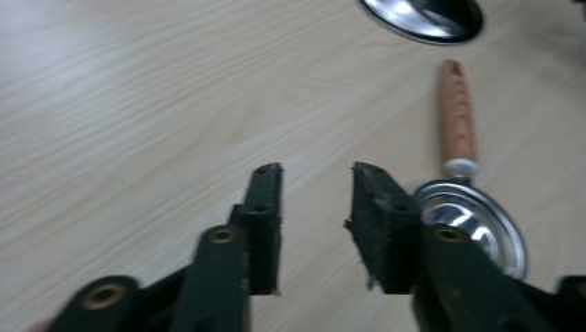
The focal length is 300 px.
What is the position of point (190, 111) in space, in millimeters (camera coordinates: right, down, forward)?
(-72, -39, 210)

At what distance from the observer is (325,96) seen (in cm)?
23.7

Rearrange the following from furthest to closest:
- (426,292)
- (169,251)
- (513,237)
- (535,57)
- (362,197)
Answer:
(535,57), (513,237), (169,251), (362,197), (426,292)

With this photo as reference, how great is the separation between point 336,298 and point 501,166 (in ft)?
0.544

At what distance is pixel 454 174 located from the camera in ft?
0.688

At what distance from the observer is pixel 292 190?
0.627 ft

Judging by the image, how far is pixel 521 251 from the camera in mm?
186

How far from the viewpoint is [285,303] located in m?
0.157

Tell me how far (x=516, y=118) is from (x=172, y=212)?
28.6cm

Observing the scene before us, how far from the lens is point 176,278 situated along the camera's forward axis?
65mm

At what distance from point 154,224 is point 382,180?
134 millimetres

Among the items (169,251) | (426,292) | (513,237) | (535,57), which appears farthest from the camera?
(535,57)

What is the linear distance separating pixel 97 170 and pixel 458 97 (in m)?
0.259

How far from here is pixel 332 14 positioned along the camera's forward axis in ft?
0.970

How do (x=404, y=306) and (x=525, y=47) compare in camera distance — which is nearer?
(x=404, y=306)

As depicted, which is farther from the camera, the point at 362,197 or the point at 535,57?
the point at 535,57

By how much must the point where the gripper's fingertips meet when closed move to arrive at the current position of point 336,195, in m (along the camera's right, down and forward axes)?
(0.018, 0.012, 0.080)

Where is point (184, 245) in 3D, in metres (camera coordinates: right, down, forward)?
(-0.060, 0.043, 0.164)

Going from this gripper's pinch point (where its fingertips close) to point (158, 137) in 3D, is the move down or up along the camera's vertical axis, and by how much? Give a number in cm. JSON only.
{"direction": "up", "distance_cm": 2.6}

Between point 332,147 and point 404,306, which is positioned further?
point 332,147

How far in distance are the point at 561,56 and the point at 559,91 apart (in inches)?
2.58

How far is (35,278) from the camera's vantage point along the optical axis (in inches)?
5.74

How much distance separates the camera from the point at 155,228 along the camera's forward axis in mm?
166

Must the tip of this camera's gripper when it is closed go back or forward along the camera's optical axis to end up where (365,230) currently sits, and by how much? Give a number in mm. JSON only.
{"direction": "back", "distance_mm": 24}

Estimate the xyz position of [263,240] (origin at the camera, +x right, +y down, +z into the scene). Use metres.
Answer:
(-0.007, 0.018, 0.075)

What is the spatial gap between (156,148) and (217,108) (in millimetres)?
50

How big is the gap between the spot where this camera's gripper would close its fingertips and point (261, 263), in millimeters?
45
